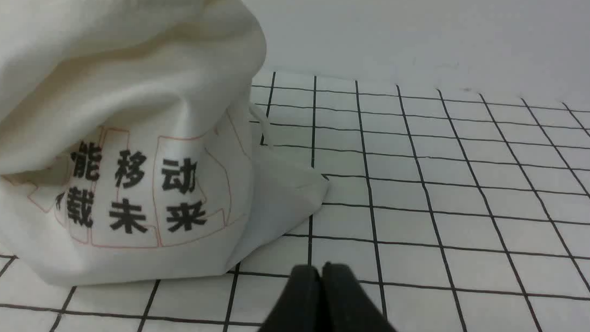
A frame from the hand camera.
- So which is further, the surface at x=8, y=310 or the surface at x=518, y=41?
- The surface at x=518, y=41, by depth.
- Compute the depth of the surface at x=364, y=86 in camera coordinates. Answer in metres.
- 0.563 m, roughly.
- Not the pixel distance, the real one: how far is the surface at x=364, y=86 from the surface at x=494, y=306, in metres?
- Best guess: 0.307 m.
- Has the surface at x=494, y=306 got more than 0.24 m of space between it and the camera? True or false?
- true
